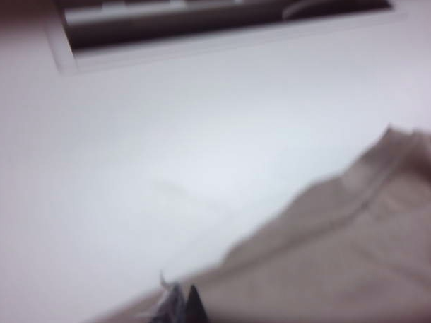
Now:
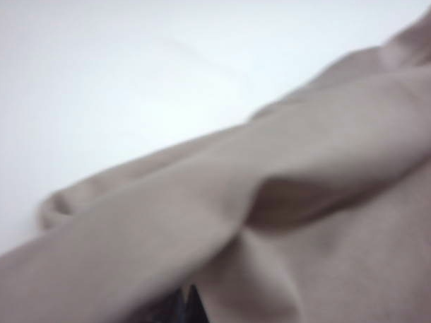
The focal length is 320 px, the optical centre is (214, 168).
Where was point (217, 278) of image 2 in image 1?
out of view
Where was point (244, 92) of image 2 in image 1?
[222, 219]
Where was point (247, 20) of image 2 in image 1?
[221, 155]
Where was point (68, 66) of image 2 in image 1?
[64, 213]
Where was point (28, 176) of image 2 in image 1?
[20, 321]
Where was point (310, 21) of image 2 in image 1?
[278, 149]
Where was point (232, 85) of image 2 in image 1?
[211, 213]
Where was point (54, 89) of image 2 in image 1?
[50, 235]
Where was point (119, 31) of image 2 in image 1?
[110, 178]
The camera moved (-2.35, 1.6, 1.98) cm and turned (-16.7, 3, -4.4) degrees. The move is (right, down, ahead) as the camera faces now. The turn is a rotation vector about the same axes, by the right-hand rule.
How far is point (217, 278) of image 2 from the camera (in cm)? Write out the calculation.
Same point in image 1: out of view, so can't triangulate
Depth: about 18.4 cm
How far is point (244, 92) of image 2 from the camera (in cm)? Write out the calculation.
Same point in image 1: (222, 219)
Lens distortion: small
With the camera's turn undone = (222, 219) rotated by (16.7, -3, 4.4) degrees = (205, 125)
Disparity in x = 205 - 244 = -39 px
Pixels from centre = 205 - 214 = -9 px
Depth = (focal length * move right - pixels from centre * move ahead) / disparity = (320 * (-2.35) - (-9) * 1.98) / (-39) = (-752 - (-17.82)) / (-39) = -734.18 / (-39) = 18.8 cm
